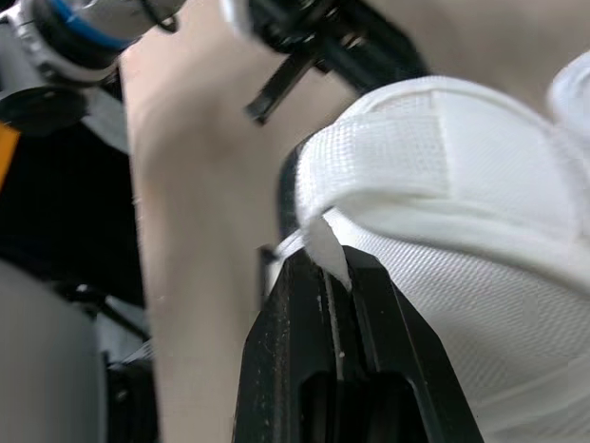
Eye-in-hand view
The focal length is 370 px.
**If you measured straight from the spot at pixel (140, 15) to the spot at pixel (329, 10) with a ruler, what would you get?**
around 13.2 centimetres

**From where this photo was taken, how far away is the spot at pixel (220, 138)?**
around 27.9 centimetres

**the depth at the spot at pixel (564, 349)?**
around 7.8 centimetres

